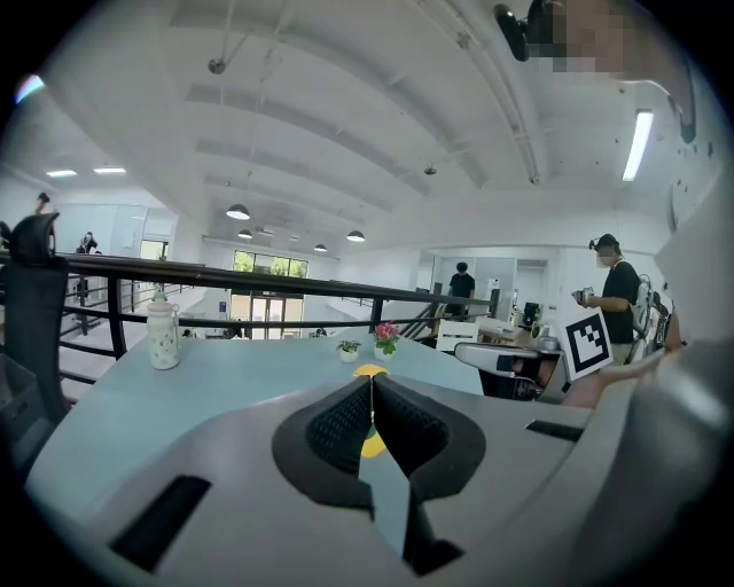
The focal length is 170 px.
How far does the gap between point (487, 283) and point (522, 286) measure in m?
0.997

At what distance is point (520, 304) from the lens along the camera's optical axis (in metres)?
3.983

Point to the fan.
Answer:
(369, 443)

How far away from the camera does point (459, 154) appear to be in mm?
2429

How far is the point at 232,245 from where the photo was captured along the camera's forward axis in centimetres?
535.5

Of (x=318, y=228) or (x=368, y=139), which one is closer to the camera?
(x=368, y=139)

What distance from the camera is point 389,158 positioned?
10.498 ft

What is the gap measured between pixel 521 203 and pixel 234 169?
6.624m

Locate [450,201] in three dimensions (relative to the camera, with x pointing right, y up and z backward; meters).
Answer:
(2.150, 2.423, -4.027)

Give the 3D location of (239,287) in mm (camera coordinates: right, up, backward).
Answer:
(-558, 25, -651)

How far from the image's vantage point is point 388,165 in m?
3.356

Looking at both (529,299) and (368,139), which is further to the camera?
(529,299)

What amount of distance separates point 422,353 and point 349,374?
0.411 meters

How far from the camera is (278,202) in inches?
191.87

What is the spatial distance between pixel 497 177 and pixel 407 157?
195.9cm

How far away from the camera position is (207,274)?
0.560 meters

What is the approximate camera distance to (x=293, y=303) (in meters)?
6.949

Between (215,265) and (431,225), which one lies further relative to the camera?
(215,265)
